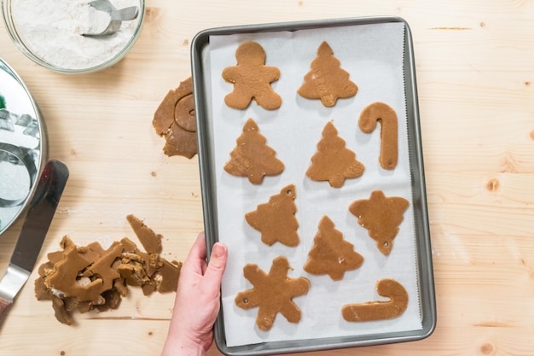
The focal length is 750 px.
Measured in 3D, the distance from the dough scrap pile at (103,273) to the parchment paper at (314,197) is 269 millimetres.
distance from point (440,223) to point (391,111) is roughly 157 millimetres
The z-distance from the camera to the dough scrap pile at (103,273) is 906 millimetres.
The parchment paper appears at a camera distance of 889 millimetres.
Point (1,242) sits 929 millimetres from the camera.
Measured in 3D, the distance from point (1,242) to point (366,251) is 447 millimetres.
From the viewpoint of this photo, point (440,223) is 930 millimetres away.
